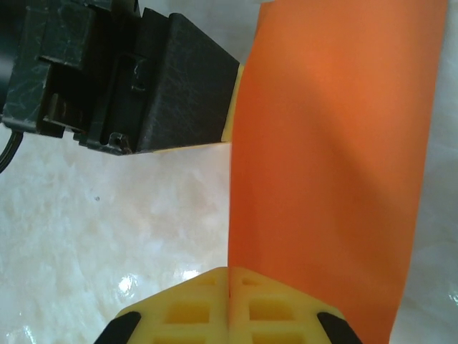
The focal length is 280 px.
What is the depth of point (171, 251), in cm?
17.4
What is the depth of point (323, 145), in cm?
13.3
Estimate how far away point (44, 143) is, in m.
0.26
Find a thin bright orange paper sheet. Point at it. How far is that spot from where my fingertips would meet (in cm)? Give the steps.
Where the fingertips would meet: pixel (231, 281), depth ~ 9.3 cm
Thin bright orange paper sheet: pixel (334, 104), depth ~ 13.4 cm
Forward = object depth - fingertip depth = 13.4 - 9.3 = 4.1 cm
Right of the fingertips ~ 4.9 cm
Down from the fingertips ~ -6.9 cm
Straight-line distance = sqrt(forward**2 + right**2 + down**2) = sqrt(4.1**2 + 4.9**2 + (-6.9)**2) = 9.4 cm
